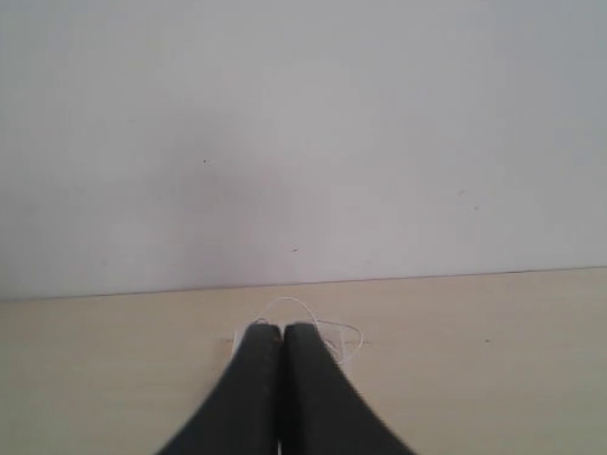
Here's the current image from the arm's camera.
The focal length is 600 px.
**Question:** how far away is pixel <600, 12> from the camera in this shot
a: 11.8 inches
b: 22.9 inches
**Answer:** b

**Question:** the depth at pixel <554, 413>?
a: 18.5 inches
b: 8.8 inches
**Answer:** a

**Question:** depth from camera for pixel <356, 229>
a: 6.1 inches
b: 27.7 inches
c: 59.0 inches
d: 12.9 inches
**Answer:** b

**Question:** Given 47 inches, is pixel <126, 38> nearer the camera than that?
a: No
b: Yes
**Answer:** b

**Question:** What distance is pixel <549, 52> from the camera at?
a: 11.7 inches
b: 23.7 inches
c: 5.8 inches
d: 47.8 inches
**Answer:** b

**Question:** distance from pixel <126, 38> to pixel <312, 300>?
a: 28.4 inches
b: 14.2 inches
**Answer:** b

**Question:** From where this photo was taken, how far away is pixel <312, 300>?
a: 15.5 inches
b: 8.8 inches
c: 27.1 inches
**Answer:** c

